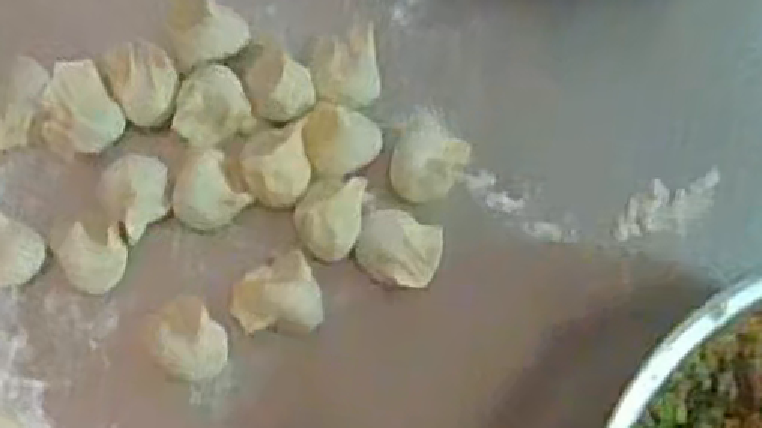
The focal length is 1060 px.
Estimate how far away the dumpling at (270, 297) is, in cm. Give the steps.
Edges: (229, 302), (323, 302)
True size ≈ 4.2 cm
Size in pixels = 323 - 229 = 94 px
Depth = focal length * true size / size in pixels = 1060 * 4.2 / 94 = 47.4 cm
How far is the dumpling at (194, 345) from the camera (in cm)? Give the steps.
Edges: (189, 296), (189, 382)
True size ≈ 3.8 cm
Size in pixels = 382 - 296 = 86 px
Depth = focal length * true size / size in pixels = 1060 * 3.8 / 86 = 46.8 cm
